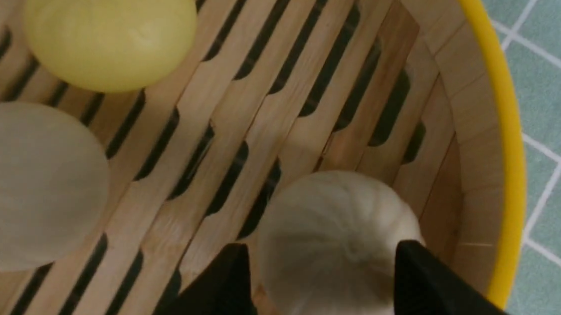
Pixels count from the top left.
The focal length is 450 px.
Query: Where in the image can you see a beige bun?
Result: column 337, row 236
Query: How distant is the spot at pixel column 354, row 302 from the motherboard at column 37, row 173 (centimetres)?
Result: not in view
